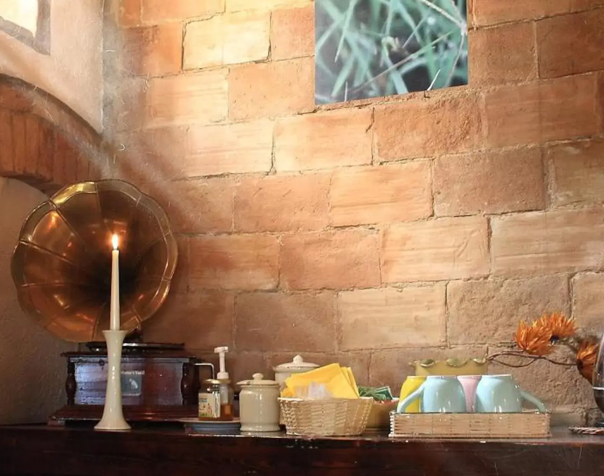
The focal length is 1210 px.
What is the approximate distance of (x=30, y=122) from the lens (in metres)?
3.87

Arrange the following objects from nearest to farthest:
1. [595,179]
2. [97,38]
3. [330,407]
1. [330,407]
2. [595,179]
3. [97,38]

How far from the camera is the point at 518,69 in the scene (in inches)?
148

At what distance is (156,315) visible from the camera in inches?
164

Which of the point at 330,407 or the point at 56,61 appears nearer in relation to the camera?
the point at 330,407

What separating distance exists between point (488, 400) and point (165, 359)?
1.05 meters

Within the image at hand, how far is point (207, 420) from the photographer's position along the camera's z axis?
3281mm

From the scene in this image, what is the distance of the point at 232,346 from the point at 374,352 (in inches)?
20.0

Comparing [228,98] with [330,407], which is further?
[228,98]

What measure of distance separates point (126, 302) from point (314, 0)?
1.16 metres

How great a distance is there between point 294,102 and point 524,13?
0.79 meters

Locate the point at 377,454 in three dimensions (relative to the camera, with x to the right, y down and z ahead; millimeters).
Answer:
(176, 511, 2933)

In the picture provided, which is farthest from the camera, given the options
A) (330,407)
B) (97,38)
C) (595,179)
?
(97,38)

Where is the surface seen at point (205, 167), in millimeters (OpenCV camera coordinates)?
(-332, -243, 4149)

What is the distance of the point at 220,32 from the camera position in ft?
13.7

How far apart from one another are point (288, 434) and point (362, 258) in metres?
0.93

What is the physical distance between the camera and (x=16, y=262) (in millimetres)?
3643

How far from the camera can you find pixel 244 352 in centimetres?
405

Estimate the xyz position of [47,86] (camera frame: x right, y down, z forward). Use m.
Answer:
(-0.86, -0.51, 4.01)

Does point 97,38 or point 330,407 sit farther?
point 97,38

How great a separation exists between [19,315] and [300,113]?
1.14m

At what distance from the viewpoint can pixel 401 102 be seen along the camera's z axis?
12.8 feet

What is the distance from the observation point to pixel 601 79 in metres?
3.66
